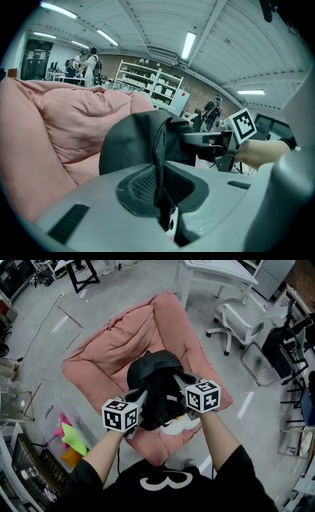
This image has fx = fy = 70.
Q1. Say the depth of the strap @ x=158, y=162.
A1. 10 cm

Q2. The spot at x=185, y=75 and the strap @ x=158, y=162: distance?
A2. 414 cm

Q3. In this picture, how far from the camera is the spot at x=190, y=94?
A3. 337 cm

